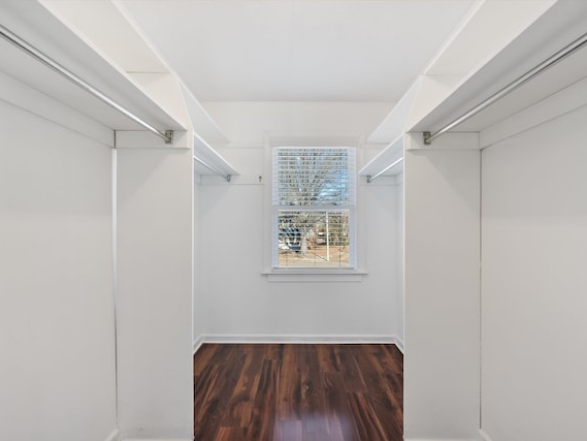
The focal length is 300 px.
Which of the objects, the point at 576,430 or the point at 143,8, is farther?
the point at 143,8

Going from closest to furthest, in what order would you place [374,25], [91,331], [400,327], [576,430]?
[576,430] → [91,331] → [374,25] → [400,327]

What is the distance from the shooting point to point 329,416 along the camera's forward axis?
201cm

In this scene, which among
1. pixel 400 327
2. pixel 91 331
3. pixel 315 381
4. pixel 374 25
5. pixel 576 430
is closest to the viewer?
pixel 576 430

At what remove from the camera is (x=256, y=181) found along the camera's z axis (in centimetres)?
321

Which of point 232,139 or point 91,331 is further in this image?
point 232,139

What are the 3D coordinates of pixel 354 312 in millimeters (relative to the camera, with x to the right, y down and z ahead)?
(662, 990, 3162)

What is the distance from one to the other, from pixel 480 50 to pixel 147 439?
283cm

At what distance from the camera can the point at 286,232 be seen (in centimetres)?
325

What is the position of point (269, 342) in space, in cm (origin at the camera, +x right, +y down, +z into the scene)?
(-25, 130, 316)

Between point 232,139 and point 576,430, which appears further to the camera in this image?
point 232,139

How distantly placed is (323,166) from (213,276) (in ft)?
5.53

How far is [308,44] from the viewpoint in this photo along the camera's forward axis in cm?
210

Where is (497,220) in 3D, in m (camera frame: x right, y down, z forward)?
(1.09, 0.00, 1.54)

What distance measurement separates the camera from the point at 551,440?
3.92 feet

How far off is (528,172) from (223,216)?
2.64 m

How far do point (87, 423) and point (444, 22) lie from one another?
3.01 m

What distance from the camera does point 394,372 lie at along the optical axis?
258 cm

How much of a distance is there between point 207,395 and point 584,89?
2776mm

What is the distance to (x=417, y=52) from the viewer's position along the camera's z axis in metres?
2.17

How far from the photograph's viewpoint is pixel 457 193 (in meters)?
1.70

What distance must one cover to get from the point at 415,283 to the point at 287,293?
1.74 metres

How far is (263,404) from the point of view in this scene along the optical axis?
215cm
